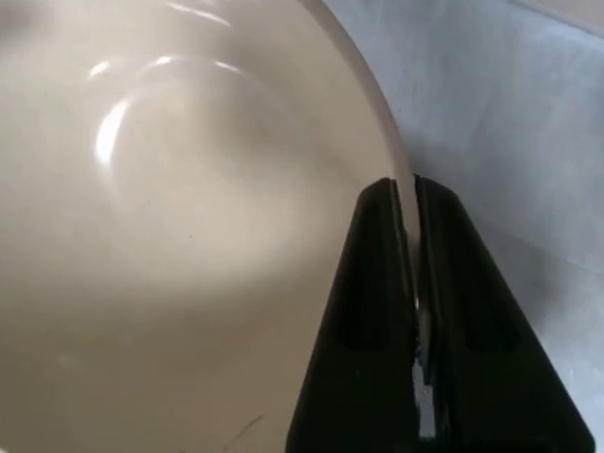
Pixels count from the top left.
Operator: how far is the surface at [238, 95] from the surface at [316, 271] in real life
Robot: Best guess: 60 millimetres.
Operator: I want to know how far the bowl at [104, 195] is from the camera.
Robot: About 180 millimetres from the camera.
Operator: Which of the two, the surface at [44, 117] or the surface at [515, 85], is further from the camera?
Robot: The surface at [515, 85] is further away.
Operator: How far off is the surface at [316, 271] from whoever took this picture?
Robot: I'd say 157 millimetres.
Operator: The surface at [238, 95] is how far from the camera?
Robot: It's about 161 millimetres away.
